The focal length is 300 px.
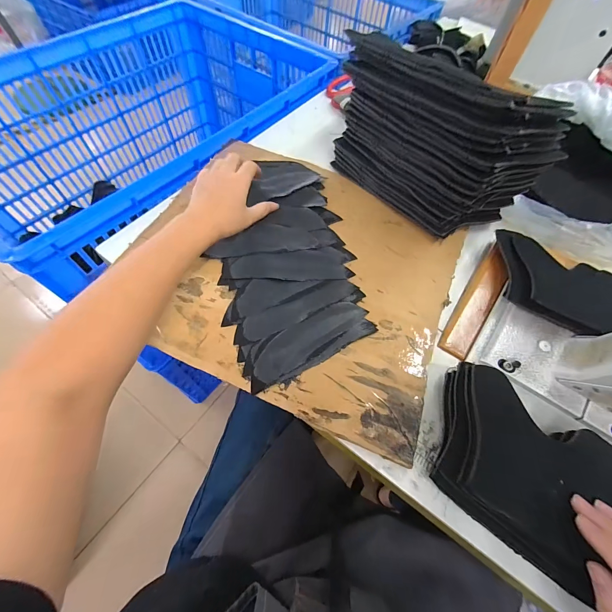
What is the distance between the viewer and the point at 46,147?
65.7 centimetres

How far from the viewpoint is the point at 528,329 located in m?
0.33

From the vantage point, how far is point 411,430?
11.41 inches

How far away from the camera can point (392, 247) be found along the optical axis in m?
0.40

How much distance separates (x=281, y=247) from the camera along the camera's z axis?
384 millimetres

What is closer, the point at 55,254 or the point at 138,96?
the point at 55,254

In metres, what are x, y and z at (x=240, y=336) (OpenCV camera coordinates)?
(-0.073, 0.034, 0.328)

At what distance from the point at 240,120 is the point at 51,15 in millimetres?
2463

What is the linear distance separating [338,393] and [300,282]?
0.448 ft

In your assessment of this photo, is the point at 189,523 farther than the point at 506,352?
Yes

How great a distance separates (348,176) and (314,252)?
165 mm

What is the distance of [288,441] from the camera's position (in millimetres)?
447

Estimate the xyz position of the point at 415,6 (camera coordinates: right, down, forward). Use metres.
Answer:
(0.306, -0.837, 0.832)

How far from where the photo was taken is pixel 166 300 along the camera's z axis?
296mm

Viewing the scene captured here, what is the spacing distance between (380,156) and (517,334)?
0.28m

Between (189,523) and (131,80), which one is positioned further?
(131,80)

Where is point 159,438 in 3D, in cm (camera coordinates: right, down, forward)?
(-47.4, 42.8, 96.2)

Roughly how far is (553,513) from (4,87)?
996mm

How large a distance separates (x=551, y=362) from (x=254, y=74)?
0.90 m

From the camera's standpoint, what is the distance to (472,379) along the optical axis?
279mm

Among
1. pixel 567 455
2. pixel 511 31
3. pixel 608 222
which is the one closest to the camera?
pixel 567 455

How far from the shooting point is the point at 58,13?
6.037 feet

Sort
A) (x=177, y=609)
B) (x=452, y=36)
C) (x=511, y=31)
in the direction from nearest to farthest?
(x=177, y=609) < (x=511, y=31) < (x=452, y=36)
